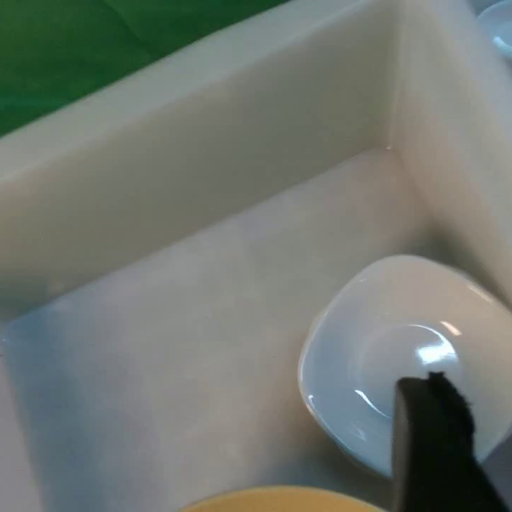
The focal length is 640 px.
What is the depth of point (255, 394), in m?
0.45
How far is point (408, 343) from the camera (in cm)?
40.3
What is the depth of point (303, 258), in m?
0.47
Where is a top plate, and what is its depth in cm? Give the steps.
Location: (379, 341)
Edges: (341, 446), (492, 295)
Span in pixels = sqrt((492 - 341)^2 + (446 - 295)^2) = 214 px
True span: about 12.9 cm
Distance from the camera = focal length * true span / span in pixels = 640 * 12.9 / 214 = 38.6 cm
